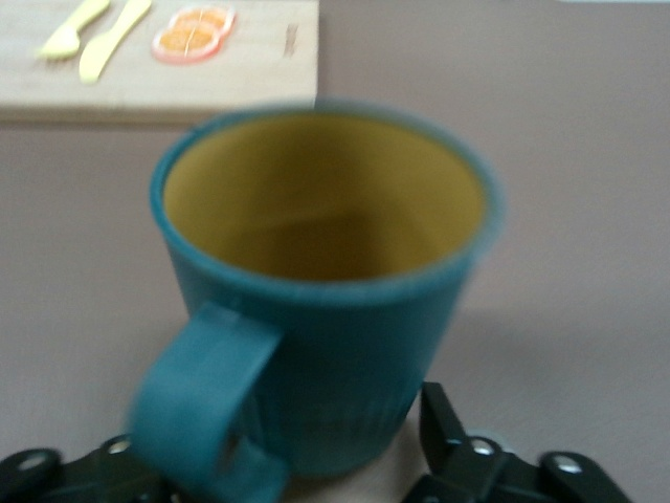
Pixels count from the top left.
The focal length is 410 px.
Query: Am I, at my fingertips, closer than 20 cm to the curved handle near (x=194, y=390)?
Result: Yes.
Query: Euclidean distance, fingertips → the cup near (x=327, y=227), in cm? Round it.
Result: About 8 cm.
